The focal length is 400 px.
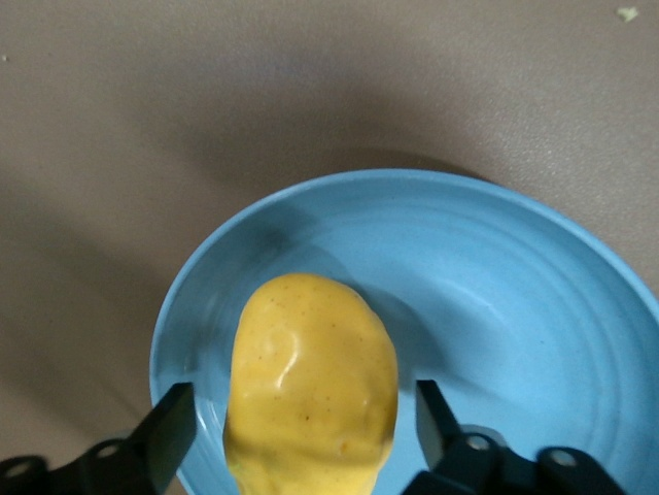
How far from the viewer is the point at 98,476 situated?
0.314ft

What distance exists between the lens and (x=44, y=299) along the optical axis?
193mm

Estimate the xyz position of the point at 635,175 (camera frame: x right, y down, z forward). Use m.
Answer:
(0.098, -0.024, 0.128)

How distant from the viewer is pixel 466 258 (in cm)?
13.9

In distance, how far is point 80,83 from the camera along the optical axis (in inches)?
6.30

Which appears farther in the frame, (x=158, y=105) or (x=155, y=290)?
(x=155, y=290)

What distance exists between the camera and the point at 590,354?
0.137m

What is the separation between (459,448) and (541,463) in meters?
0.020

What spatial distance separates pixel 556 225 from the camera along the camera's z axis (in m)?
0.120

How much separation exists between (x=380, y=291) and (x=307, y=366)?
0.153 feet

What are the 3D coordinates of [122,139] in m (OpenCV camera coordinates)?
(-0.086, -0.045, 0.163)

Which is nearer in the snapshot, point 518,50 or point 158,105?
point 518,50

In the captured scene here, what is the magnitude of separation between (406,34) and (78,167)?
0.144 m

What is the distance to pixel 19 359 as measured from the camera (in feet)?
0.679

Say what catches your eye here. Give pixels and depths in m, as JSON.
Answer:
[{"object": "potato", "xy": [309, 388], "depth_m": 0.116}, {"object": "plate", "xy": [494, 308], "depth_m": 0.143}]

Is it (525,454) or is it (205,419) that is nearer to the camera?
(525,454)

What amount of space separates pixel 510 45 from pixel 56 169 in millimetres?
186

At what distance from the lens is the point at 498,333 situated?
0.478ft
